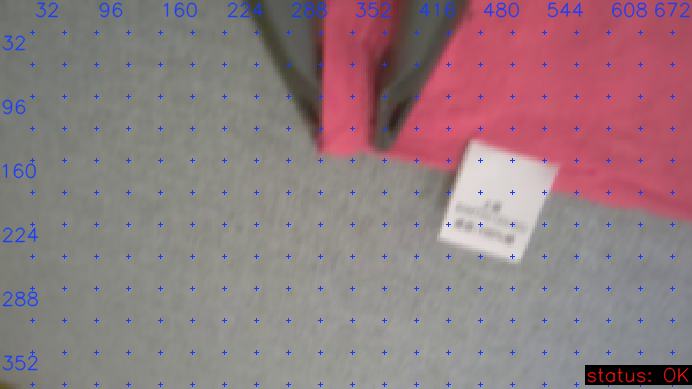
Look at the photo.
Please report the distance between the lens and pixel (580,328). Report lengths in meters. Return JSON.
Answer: {"answer_m": 0.120}
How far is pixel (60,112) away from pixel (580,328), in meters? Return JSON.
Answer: {"answer_m": 0.205}
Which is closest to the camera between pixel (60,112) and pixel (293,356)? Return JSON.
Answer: {"answer": "pixel (60,112)"}
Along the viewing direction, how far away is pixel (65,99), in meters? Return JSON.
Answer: {"answer_m": 0.107}
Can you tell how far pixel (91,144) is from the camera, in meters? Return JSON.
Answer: {"answer_m": 0.114}
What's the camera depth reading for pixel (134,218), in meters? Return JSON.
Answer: {"answer_m": 0.125}
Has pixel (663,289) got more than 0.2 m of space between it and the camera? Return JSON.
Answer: {"answer": false}
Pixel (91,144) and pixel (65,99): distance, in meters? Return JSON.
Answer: {"answer_m": 0.017}
